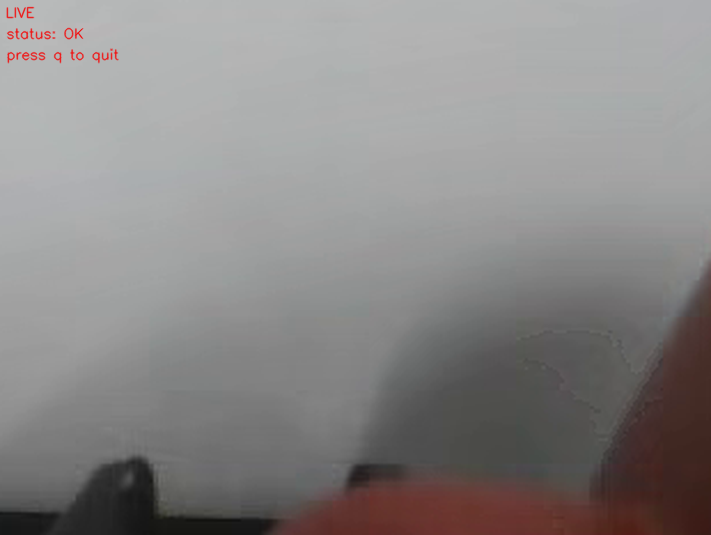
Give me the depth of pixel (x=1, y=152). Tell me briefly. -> 153 mm.
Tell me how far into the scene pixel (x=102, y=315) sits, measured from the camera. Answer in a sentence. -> Pixel (x=102, y=315) sits about 168 mm away.
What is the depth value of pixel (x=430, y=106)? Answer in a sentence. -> It's 159 mm away.
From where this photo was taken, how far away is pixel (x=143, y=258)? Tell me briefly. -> About 165 mm.
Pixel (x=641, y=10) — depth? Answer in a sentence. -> The depth is 157 mm.
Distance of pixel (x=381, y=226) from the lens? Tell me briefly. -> Maybe 167 mm.
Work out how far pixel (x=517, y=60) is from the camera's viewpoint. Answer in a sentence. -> I'd say 158 mm.
